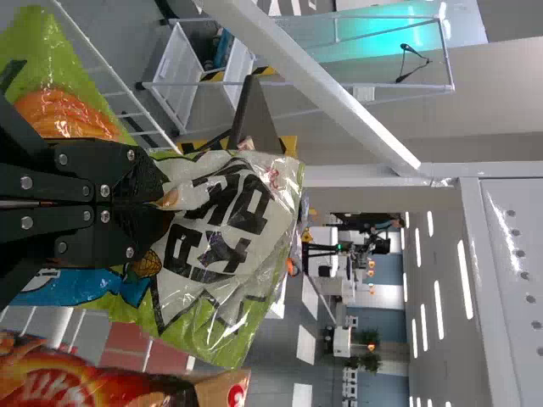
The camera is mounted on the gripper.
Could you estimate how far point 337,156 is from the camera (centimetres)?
Around 185.1 cm.
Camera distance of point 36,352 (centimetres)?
Around 20.3 cm.
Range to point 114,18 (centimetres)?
Around 162.6 cm.
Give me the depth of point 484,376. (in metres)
Around 0.216 m.
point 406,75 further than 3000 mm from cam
No.
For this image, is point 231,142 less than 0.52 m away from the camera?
No.
